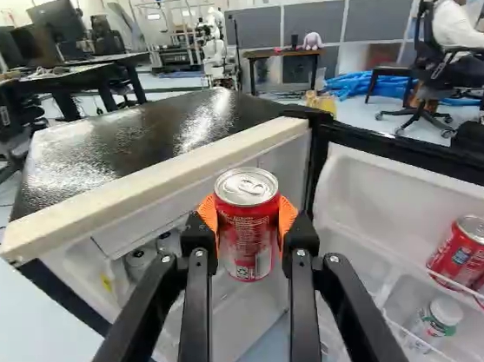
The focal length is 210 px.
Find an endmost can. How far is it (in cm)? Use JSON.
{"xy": [247, 191], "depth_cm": 16.8}
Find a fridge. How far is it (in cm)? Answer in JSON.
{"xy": [382, 196], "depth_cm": 34.5}
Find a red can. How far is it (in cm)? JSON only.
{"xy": [475, 243], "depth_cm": 24.0}
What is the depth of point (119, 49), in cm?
262.6
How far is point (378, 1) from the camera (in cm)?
272.2
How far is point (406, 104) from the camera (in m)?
2.49
